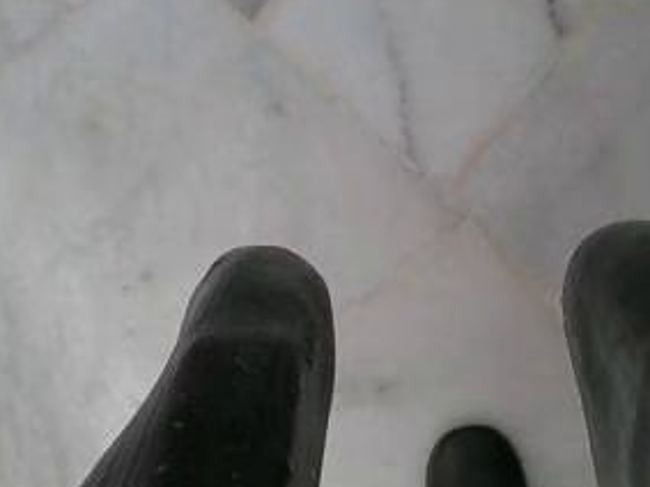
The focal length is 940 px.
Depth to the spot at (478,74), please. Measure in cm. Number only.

68.1

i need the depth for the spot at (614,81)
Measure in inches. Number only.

26.4

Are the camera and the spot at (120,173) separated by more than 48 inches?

No

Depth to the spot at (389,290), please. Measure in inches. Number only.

26.4

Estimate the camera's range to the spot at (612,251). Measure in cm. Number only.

9.6

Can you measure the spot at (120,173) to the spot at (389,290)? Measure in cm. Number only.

21.9

